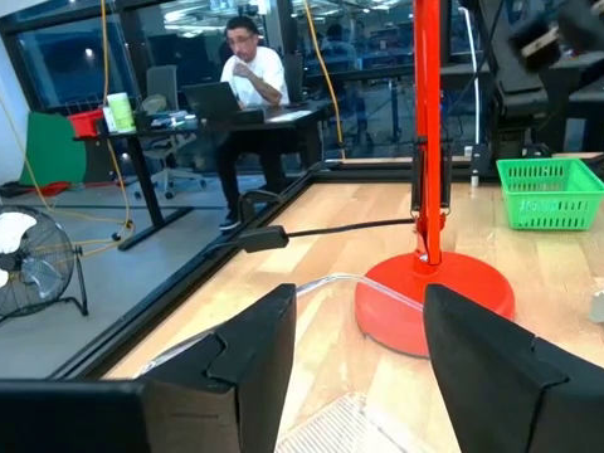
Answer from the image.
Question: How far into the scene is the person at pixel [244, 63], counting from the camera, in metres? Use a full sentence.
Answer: From where the picture was taken, the person at pixel [244, 63] is about 2.456 m away.

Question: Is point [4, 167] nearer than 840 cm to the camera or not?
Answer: Yes.

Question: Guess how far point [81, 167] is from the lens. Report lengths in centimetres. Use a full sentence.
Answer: The z-distance from the camera to point [81, 167] is 378.6 cm.

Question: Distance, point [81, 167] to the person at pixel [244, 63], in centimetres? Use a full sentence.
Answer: Between point [81, 167] and the person at pixel [244, 63], the distance is 217.7 cm.

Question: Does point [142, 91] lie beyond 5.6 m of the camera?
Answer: No.

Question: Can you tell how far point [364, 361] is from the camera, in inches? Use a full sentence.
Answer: Point [364, 361] has a depth from the camera of 13.9 in.

